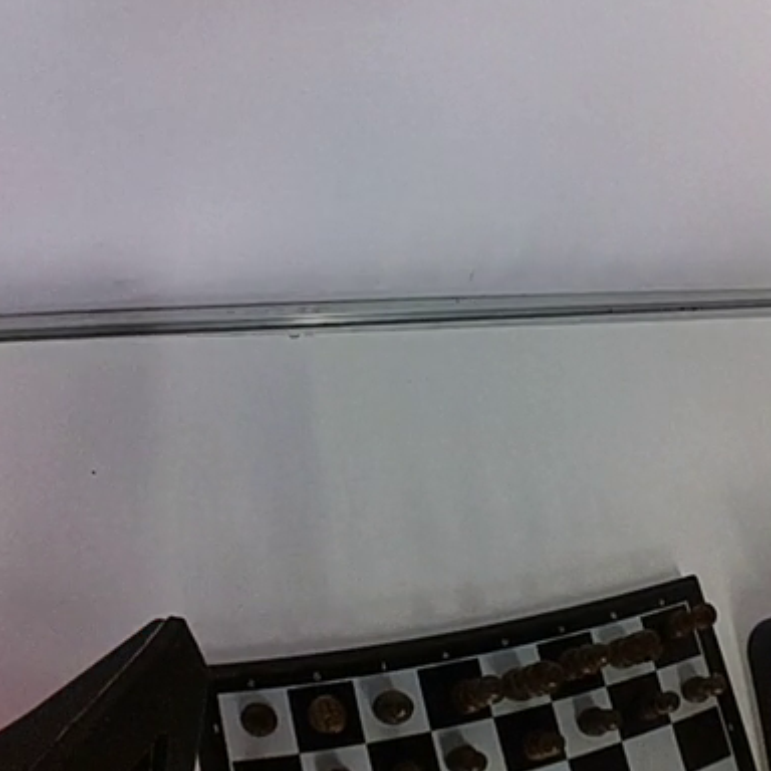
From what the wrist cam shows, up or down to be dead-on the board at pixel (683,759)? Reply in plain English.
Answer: Shift down.
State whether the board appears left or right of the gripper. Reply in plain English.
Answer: I'm going with right.
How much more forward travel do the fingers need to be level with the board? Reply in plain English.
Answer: The board is 11.1 cm ahead.
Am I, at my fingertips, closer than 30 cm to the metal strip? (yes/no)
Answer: No
